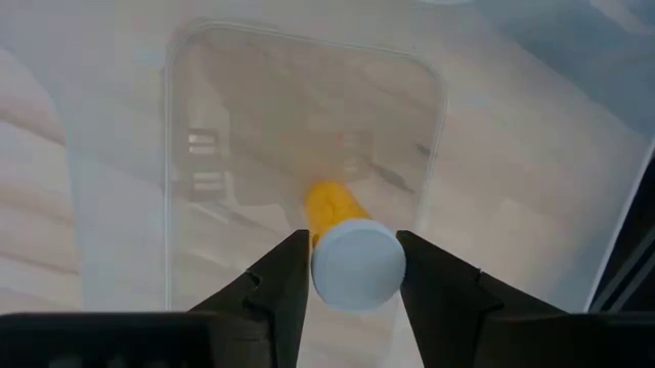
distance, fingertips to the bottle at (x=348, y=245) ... 2.0 cm
